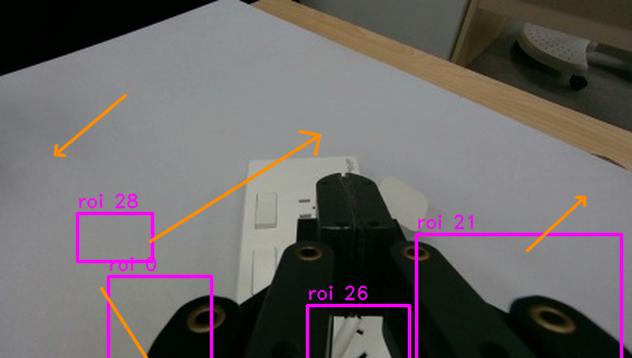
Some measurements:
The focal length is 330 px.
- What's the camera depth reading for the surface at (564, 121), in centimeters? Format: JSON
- {"value_cm": 35.6}
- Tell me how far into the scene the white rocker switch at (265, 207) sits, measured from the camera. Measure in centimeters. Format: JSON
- {"value_cm": 22.2}
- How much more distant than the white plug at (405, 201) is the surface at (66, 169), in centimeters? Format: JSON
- {"value_cm": 6.5}
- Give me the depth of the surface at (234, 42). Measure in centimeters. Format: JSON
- {"value_cm": 42.8}
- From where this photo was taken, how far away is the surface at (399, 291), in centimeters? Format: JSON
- {"value_cm": 6.7}
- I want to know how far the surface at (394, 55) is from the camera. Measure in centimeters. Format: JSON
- {"value_cm": 44.5}
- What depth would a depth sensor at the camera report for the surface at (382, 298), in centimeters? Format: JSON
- {"value_cm": 7.8}
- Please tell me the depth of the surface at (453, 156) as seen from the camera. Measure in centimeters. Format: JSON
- {"value_cm": 29.0}
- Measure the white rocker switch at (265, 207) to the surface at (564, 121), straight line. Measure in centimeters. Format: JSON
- {"value_cm": 34.7}
